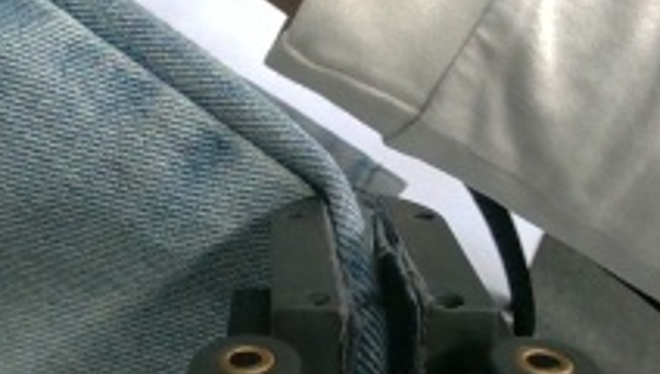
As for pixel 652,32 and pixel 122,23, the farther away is pixel 652,32.
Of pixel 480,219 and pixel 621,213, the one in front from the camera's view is pixel 621,213.
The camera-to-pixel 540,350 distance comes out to 0.073 meters.
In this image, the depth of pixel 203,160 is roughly 0.119 meters.
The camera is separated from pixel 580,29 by 0.164 meters.
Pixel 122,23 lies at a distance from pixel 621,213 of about 0.130 meters.
